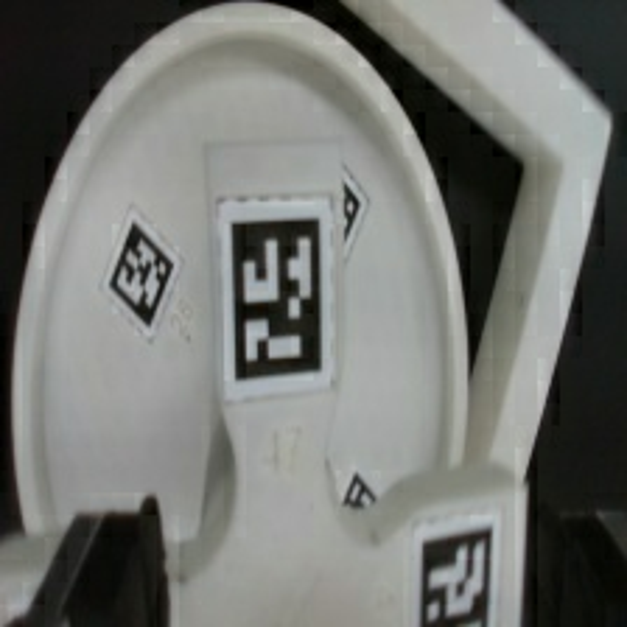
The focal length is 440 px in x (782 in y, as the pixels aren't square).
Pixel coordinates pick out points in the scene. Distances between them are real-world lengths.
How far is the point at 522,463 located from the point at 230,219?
0.169m

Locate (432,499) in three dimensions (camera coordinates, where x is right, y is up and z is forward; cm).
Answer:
(2.9, -2.8, 11.4)

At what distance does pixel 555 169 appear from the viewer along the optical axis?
0.665 ft

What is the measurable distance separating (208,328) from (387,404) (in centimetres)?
8.9

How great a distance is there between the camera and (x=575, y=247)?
203 mm

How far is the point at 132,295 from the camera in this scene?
0.198 m

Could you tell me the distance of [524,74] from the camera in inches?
7.62

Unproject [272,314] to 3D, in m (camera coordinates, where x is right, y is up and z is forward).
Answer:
(-0.010, -0.001, 0.101)

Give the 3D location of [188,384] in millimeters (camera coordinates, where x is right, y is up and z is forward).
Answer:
(-60, -20, 205)

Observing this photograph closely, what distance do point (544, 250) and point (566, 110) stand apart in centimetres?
3.6

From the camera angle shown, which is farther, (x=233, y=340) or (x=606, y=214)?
(x=606, y=214)

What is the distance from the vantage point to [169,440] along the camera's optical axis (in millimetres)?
206

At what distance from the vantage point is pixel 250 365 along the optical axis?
0.333 feet

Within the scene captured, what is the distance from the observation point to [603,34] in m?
0.227

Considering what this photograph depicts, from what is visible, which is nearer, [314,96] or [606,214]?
[314,96]

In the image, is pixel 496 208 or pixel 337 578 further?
pixel 496 208

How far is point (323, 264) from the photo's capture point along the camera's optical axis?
10.2 centimetres

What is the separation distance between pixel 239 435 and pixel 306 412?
1.6cm

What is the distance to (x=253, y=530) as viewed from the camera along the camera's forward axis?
0.346ft

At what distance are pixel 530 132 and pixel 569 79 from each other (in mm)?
21

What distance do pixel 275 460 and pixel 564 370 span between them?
0.197 meters

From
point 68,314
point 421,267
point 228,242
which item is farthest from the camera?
point 421,267

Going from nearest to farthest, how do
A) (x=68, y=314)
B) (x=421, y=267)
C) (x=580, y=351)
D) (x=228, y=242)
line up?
(x=228, y=242) → (x=68, y=314) → (x=421, y=267) → (x=580, y=351)
